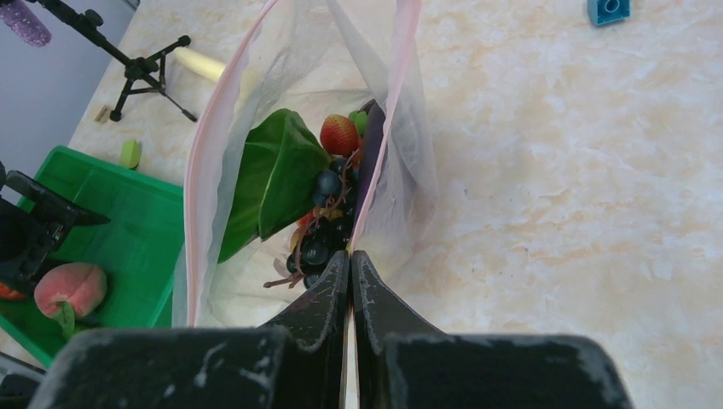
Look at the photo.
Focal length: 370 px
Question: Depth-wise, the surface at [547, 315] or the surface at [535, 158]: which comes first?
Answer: surface at [547, 315]

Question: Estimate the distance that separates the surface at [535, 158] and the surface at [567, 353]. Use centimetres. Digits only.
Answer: 38.2

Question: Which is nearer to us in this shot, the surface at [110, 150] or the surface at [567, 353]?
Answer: surface at [567, 353]

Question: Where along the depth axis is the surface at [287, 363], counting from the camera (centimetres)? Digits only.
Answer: 3.8

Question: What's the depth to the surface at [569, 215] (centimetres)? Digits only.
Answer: 34.4

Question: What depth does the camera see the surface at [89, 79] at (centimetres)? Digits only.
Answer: 76.0

